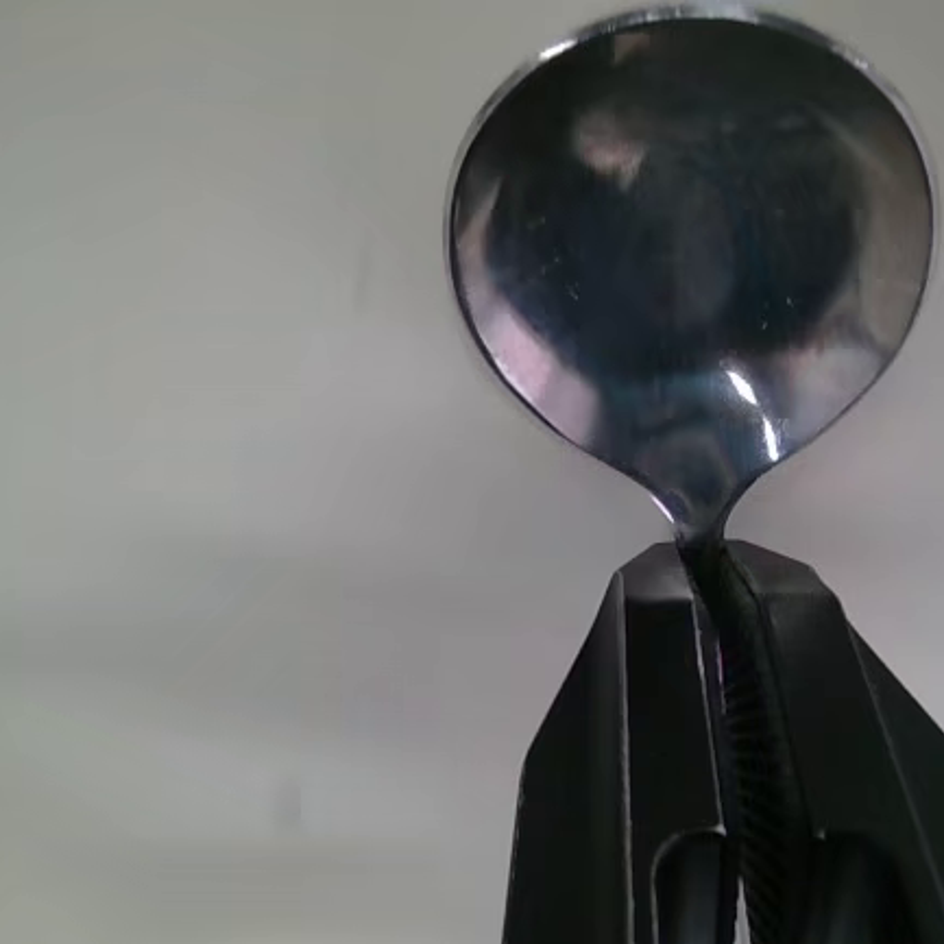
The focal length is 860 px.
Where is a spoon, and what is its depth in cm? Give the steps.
Location: (694, 256)
Opposite edges: (523, 400), (858, 66)
Span in the image = sqrt((858 - 523)**2 + (400 - 66)**2) = 473 px
True span ~ 4.5 cm
Depth = focal length * true span / span in the image = 860 * 4.5 / 473 = 8.2 cm
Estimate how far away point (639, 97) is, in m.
0.081
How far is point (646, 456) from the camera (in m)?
0.090
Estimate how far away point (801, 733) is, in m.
0.065
